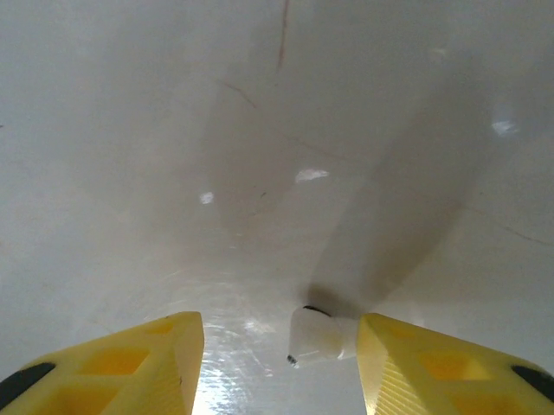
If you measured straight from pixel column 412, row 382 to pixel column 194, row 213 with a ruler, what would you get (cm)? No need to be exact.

6 cm

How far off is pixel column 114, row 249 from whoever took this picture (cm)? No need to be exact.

11 cm

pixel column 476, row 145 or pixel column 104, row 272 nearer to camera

pixel column 476, row 145

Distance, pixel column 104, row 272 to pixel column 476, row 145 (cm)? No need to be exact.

12 cm

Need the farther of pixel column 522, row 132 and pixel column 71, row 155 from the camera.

pixel column 71, row 155

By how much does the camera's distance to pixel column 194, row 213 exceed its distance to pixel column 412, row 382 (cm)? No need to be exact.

3 cm

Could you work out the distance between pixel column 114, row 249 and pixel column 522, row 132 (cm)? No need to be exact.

11 cm

